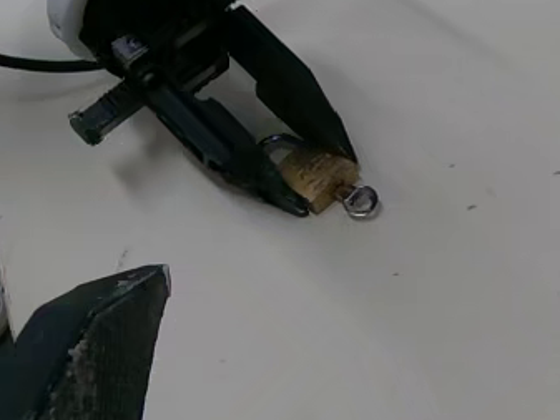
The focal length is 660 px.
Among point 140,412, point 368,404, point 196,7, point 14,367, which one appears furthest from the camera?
point 196,7

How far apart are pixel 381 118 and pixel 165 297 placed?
0.568 ft

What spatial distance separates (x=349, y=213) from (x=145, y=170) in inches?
3.46

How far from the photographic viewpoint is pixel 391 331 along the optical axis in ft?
0.652

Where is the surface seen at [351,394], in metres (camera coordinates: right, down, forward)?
(0.021, 0.054, 0.188)

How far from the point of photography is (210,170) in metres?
0.259

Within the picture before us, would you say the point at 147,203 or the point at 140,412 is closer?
the point at 140,412

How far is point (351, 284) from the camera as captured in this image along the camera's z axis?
213 mm

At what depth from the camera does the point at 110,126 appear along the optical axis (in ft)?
0.825

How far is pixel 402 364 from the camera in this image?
19.1 centimetres

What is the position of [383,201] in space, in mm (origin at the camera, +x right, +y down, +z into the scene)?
(37, -3, 232)

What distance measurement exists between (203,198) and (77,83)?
0.103 meters

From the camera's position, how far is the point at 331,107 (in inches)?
9.72

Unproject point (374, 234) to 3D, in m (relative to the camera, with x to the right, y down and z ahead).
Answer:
(0.033, 0.009, 0.223)

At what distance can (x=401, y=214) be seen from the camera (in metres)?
0.226

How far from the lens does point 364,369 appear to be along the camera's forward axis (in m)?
0.192

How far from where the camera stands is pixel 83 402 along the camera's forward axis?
2.79 inches

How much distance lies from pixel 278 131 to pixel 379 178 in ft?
0.167

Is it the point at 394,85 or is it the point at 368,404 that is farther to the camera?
the point at 394,85

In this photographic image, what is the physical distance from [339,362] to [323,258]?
0.130 feet

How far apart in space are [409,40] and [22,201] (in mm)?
175

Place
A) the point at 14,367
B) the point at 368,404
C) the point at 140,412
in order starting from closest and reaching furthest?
the point at 14,367 → the point at 140,412 → the point at 368,404

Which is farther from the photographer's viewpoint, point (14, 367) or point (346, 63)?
point (346, 63)
